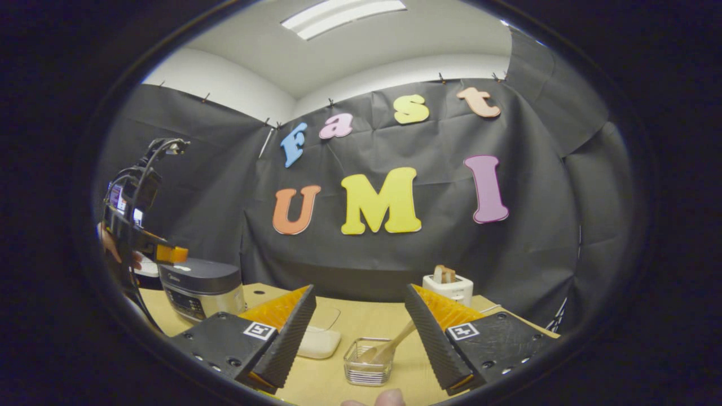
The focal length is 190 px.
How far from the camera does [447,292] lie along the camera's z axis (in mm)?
413

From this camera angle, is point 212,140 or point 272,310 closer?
point 272,310

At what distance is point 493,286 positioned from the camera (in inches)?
21.41

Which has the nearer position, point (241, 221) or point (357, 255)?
point (357, 255)

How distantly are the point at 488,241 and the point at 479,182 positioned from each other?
256mm

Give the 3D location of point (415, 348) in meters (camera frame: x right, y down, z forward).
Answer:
(0.140, 0.361, 0.326)

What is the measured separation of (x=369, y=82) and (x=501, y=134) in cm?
197.7

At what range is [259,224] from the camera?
1002 mm

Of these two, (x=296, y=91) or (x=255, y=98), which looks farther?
(x=296, y=91)

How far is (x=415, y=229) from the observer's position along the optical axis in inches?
26.83

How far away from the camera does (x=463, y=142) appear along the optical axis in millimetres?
652

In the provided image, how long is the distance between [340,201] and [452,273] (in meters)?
0.599

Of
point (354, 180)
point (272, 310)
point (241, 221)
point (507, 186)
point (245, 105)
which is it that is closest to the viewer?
point (272, 310)

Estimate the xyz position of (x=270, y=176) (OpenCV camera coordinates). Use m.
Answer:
(-0.606, -0.336, 1.147)

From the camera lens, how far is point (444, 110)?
0.726 m

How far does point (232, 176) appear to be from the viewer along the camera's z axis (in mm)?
1036

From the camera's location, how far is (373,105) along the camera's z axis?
3.072 ft

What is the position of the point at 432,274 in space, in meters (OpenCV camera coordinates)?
(0.283, 0.238, 0.635)

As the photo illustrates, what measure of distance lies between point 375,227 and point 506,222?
0.538 m

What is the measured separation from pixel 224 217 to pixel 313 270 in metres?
0.723

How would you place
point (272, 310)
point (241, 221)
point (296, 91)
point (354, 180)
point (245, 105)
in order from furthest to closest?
1. point (296, 91)
2. point (245, 105)
3. point (241, 221)
4. point (354, 180)
5. point (272, 310)

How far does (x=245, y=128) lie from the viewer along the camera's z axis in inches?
44.88

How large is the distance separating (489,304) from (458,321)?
0.680 m
